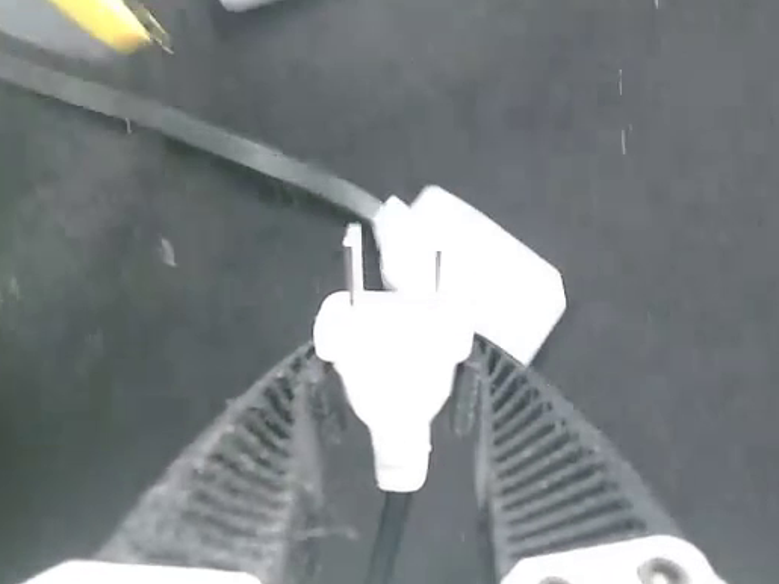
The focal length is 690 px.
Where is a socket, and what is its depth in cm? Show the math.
Position in the image: (490, 283)
Edge pixels: (376, 214), (555, 321)
Size in the image = √((555 − 376)² + (321 − 214)²) = 209 px
Actual size ≈ 6.1 cm
Distance = focal length × actual size / size in the image = 690 × 6.1 / 209 = 20.1 cm
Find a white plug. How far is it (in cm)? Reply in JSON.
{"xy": [395, 382], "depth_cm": 11.7}
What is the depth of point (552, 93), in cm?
23.8
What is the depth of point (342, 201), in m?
0.215
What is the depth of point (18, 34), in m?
0.209
